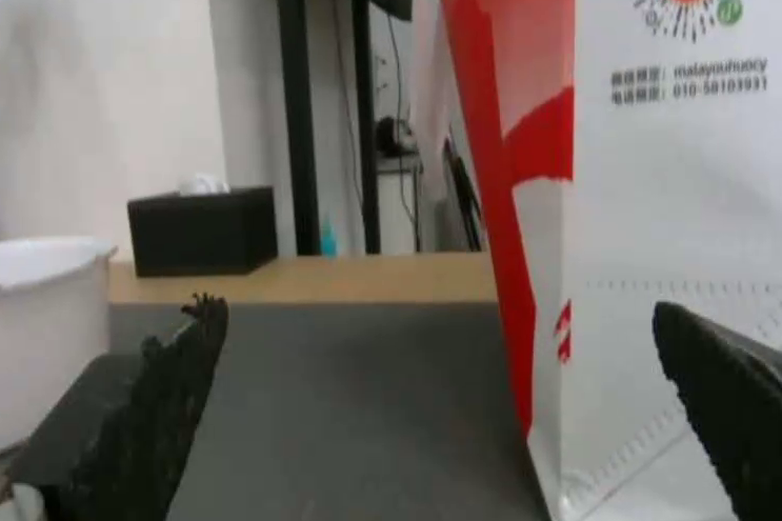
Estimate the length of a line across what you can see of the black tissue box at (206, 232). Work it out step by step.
True span ≈ 23.0 cm
Edges: (131, 238), (275, 228)
Span in pixels = √((275 − 131)² + (238 − 228)²) = 144 px
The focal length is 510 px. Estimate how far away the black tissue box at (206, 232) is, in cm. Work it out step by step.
Distance = focal length × true span ÷ span in pixels = 510 × 23.0 ÷ 144 = 81.5 cm
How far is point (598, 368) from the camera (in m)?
0.25
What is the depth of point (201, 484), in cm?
33.3
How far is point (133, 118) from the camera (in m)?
0.93
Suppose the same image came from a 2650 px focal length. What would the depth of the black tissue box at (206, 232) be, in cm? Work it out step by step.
Distance = focal length × true span ÷ span in pixels = 2650 × 23.0 ÷ 144 = 423.3 cm
